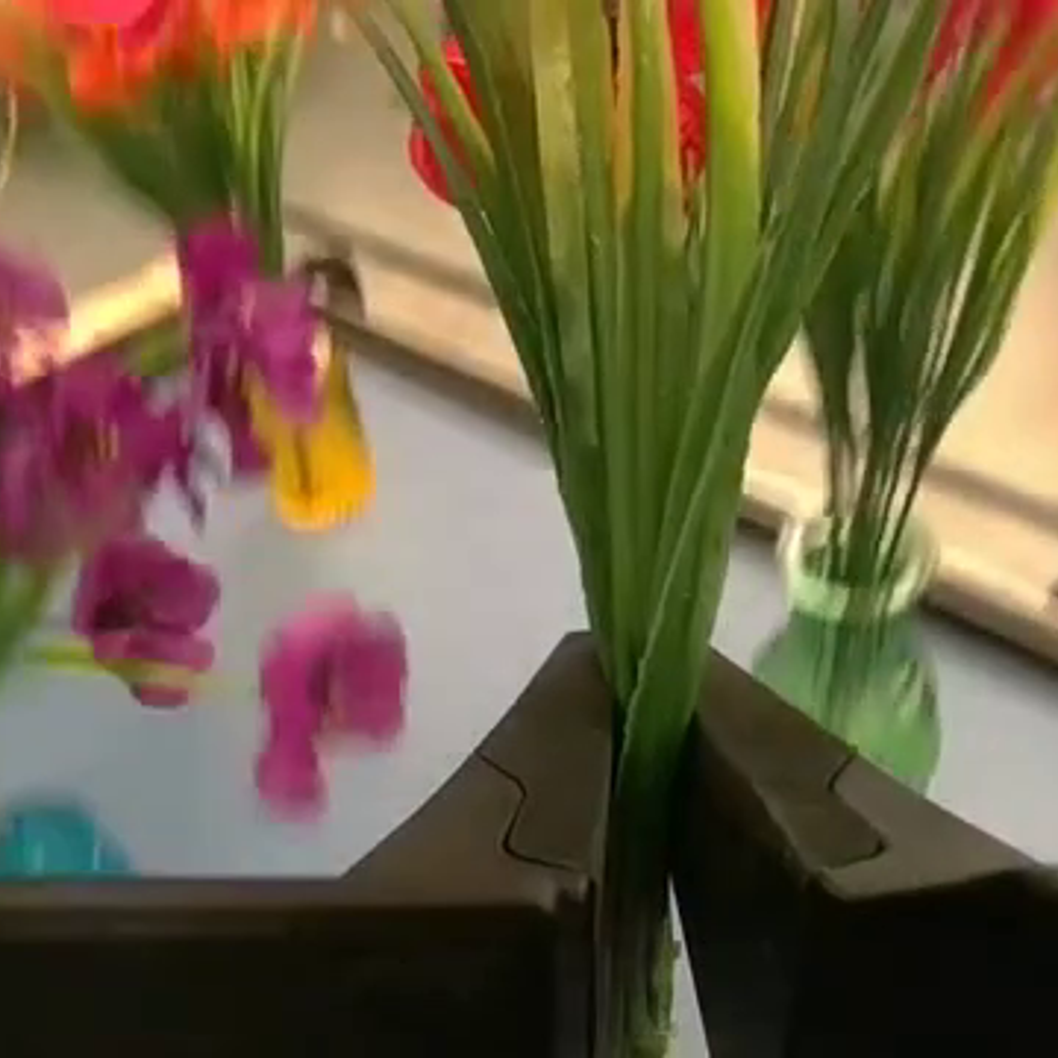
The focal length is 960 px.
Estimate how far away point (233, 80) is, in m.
0.400
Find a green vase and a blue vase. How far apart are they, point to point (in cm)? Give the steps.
Green vase: at (841, 662), depth ≈ 30.3 cm
Blue vase: at (51, 841), depth ≈ 30.7 cm
Gap in the image plane ≈ 26.0 cm
Depth gap = 30.7 - 30.3 = 0.4 cm
Total distance = √(gap in the image plane² + depth gap²) = √(26.0² + 0.4²) = 26.0 cm
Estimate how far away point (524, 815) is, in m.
0.066
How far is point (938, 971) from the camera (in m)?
0.044
